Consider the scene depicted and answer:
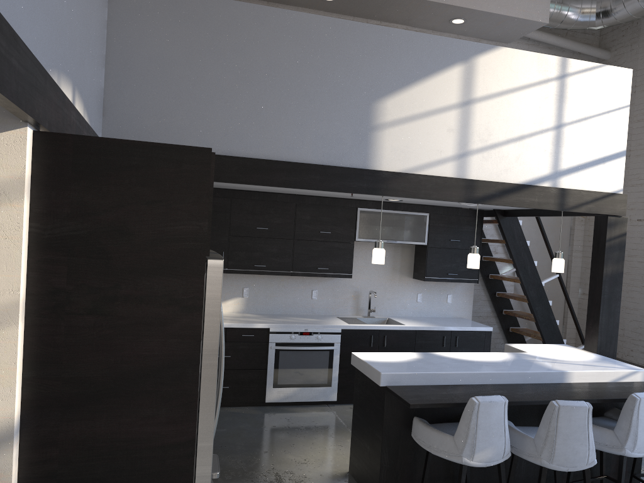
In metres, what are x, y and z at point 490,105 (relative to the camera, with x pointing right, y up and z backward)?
(1.38, 1.19, -4.57)

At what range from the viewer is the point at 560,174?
188 inches

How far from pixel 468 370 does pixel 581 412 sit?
0.82 meters

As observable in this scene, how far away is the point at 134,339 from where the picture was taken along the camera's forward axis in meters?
2.06

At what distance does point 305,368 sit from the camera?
5955mm

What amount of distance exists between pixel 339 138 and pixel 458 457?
93.7 inches

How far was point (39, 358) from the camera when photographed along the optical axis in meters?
1.98

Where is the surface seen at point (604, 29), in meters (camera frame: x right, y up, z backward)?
(4.03, 3.14, -7.95)

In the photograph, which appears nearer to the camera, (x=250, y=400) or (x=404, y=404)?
(x=404, y=404)

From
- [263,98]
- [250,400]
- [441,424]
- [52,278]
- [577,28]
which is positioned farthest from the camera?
[577,28]

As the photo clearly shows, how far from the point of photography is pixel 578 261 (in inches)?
320

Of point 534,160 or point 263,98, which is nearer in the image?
point 263,98

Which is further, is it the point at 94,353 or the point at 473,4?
the point at 473,4

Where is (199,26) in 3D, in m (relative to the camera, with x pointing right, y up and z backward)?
(-0.86, 1.57, -3.92)

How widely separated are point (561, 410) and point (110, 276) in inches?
110

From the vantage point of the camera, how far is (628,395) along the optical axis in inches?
156

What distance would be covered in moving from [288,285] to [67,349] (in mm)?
4602

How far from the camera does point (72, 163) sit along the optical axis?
77.7 inches

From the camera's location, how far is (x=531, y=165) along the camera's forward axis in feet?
15.4

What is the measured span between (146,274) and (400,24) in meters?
6.15

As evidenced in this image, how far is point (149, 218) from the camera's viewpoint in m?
2.05

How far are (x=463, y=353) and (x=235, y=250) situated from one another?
269 centimetres

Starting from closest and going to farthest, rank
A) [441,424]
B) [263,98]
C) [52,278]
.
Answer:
[52,278], [441,424], [263,98]
